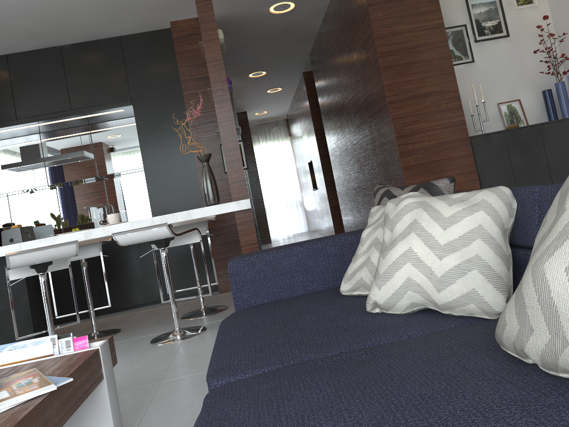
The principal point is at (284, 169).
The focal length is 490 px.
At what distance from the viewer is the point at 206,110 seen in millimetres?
4535

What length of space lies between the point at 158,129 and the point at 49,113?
3.31ft

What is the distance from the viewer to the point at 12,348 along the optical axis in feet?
5.36

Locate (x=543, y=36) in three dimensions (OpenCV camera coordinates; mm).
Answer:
(2175, -1120, 4127)

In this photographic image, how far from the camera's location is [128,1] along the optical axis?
13.2ft

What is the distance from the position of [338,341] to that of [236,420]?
0.43 metres

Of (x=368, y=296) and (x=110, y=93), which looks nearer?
(x=368, y=296)

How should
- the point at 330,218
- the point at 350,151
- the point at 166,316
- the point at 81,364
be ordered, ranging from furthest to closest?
1. the point at 330,218
2. the point at 350,151
3. the point at 166,316
4. the point at 81,364

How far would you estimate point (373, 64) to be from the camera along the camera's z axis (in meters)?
3.81

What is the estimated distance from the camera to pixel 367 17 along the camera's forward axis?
3.74 meters

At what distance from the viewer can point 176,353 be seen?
267 cm

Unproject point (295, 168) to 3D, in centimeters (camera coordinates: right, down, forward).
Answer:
(24, -2, 1066)

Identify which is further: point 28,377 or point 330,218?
point 330,218

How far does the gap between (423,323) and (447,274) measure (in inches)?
5.7

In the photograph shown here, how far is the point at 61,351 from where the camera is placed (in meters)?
1.65

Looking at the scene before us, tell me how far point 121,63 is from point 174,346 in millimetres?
2867

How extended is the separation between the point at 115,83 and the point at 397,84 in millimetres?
2630

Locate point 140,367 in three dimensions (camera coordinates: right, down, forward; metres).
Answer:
(-0.74, 1.02, 2.54)

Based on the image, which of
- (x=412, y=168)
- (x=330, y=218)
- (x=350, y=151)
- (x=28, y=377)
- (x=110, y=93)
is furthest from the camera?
(x=330, y=218)

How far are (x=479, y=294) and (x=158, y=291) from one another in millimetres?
3751

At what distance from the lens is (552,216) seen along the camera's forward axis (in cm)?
91

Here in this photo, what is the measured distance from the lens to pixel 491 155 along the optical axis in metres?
3.70

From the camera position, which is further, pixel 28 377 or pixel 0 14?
pixel 0 14
